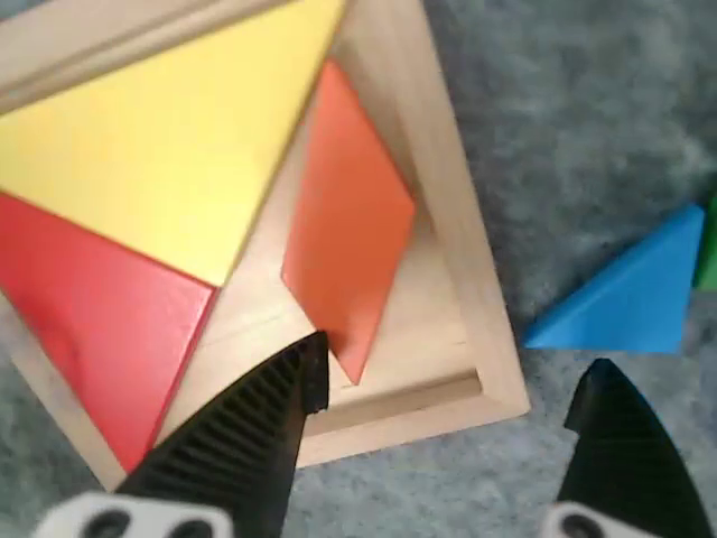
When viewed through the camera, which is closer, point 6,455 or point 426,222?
point 426,222

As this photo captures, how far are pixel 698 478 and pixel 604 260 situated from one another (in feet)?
0.251

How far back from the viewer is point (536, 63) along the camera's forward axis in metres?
0.103

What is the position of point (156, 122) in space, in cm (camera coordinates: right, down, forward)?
(-4.5, -3.1, 10.8)

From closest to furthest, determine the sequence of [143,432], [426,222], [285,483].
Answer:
[285,483] < [426,222] < [143,432]

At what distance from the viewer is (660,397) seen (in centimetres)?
13.3

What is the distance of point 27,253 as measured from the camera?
0.120 meters

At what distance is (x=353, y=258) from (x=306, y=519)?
0.301ft

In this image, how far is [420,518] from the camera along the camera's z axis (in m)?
0.155

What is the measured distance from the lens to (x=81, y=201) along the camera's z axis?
0.115m

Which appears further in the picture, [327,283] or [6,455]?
[6,455]

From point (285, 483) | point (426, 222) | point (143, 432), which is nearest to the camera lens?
point (285, 483)

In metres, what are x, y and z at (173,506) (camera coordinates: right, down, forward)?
(-0.028, 0.034, 0.073)

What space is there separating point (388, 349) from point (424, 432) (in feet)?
0.079

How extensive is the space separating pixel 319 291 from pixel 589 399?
6.3 cm

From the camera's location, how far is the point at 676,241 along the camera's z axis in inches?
4.26

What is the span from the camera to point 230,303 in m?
0.126

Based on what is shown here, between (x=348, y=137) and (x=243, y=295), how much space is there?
1.87 inches

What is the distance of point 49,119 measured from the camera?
0.108 metres

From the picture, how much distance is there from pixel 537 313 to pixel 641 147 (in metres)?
0.044

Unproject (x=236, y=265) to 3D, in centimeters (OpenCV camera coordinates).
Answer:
(-3.2, -0.1, 12.2)

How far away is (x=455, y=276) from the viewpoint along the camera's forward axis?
116mm

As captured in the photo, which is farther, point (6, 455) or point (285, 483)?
point (6, 455)
